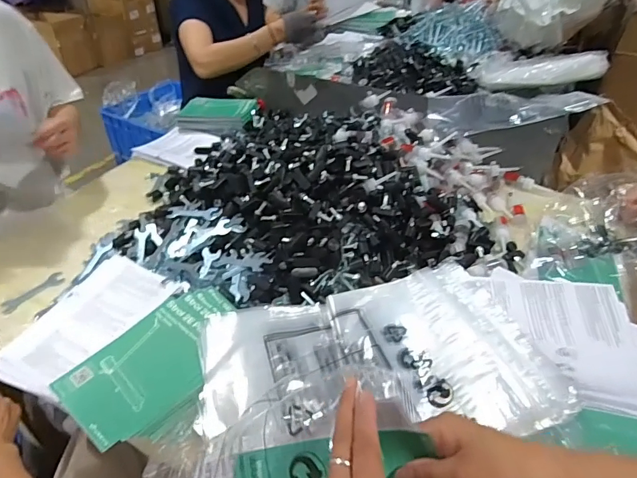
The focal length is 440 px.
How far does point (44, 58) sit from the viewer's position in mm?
975

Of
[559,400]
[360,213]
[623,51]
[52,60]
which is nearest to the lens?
[559,400]

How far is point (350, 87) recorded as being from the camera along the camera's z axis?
1.036m

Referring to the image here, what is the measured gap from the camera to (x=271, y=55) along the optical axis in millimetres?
1406

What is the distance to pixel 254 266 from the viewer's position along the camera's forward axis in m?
0.685

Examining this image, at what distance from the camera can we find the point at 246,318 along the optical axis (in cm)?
58.1

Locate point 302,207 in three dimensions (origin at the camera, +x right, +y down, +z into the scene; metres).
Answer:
(-0.027, -0.053, 0.734)

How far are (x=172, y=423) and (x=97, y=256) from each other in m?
0.377

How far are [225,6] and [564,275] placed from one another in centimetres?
117.9

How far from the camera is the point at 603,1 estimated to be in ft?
4.220

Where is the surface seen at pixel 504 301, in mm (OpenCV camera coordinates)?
(258, 86, 611)

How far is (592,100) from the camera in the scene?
0.893m

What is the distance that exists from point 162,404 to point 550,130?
849mm

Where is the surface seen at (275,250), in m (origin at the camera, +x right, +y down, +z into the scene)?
(-0.068, 0.018, 0.704)

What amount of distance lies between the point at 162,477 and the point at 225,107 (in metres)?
0.889

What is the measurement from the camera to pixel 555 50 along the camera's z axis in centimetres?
142.3

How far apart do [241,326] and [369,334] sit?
0.166m

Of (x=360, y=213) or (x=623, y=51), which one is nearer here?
(x=360, y=213)

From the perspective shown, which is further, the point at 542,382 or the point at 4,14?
the point at 4,14

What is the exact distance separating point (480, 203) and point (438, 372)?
1.461 ft

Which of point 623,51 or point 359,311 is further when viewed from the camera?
point 623,51

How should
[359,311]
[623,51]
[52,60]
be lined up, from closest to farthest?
[359,311]
[52,60]
[623,51]

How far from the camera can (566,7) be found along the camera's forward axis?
1289 millimetres
